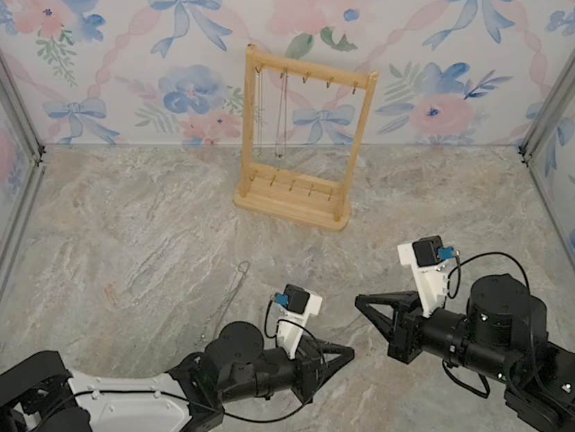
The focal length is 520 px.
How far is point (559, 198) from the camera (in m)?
1.190
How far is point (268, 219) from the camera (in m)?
1.104
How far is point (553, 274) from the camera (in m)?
1.022
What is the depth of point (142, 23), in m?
1.021
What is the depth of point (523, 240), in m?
1.070
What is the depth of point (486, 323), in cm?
53.8
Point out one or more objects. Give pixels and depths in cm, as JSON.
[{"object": "wooden jewelry display stand", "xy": [272, 192], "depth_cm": 110.7}]
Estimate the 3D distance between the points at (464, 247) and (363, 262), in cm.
21.9
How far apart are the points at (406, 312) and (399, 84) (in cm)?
66.9
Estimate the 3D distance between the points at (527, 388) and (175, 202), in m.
0.777
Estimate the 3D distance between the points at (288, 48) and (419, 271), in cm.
60.8
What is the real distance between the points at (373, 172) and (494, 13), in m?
0.402
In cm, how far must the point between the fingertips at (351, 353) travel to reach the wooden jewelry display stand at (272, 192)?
43.9
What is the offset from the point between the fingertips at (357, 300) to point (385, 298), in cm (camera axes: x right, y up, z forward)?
2.7, 1.1, -4.4
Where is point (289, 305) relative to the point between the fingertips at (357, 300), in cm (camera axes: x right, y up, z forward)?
-9.3, -0.6, -0.7
